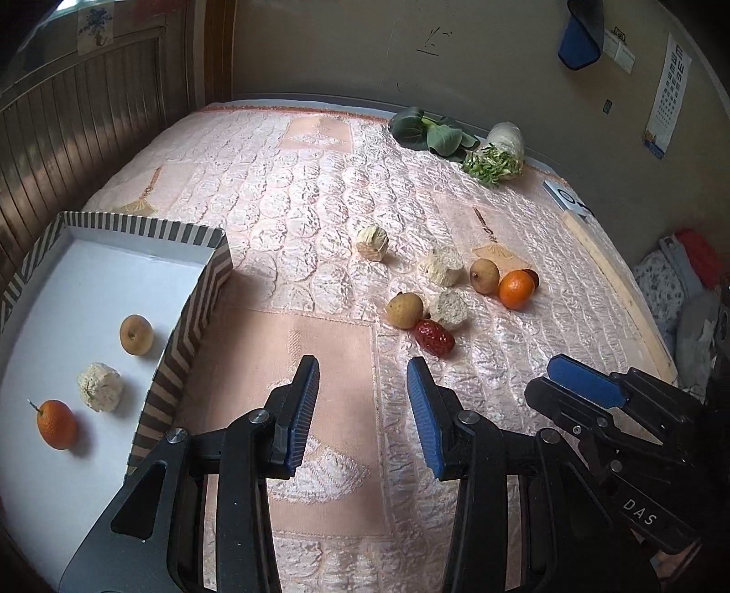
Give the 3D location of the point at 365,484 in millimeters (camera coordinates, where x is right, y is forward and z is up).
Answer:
(2, 125, -98)

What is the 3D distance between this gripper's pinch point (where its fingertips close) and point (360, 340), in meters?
0.047

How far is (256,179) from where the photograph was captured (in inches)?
10.42

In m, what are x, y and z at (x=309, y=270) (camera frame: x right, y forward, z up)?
(-0.037, 0.201, 0.020)

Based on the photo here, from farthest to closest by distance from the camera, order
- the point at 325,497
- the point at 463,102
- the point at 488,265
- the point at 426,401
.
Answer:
the point at 463,102 > the point at 488,265 > the point at 325,497 > the point at 426,401

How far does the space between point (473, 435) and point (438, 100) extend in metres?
0.733

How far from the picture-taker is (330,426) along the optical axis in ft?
0.463

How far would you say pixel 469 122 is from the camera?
0.589 m

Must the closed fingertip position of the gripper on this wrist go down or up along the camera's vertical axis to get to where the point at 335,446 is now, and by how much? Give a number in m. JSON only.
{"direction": "down", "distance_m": 0.045}

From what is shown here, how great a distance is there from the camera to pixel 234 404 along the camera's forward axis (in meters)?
0.137

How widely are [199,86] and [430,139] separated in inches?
20.33

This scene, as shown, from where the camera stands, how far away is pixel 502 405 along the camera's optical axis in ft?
0.540

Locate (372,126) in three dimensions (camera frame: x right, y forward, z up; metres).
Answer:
(0.020, 0.406, 0.286)

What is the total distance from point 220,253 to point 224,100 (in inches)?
24.83

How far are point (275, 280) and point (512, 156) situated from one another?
36.5cm

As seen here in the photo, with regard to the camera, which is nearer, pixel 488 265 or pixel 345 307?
pixel 345 307

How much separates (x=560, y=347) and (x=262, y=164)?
364 mm

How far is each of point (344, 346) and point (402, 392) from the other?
0.045 meters

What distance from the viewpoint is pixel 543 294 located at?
0.238 meters

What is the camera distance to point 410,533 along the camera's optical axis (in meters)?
0.110

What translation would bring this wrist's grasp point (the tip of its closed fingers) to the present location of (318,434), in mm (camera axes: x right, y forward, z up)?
(-23, 7, -38)

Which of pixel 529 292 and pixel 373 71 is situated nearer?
pixel 529 292

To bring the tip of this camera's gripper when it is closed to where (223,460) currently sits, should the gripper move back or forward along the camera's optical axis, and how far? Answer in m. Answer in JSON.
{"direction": "back", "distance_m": 0.073}

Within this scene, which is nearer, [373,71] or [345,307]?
[345,307]

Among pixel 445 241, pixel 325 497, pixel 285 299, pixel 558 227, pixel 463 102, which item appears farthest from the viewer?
pixel 463 102

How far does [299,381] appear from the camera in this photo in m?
0.100

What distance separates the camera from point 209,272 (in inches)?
5.82
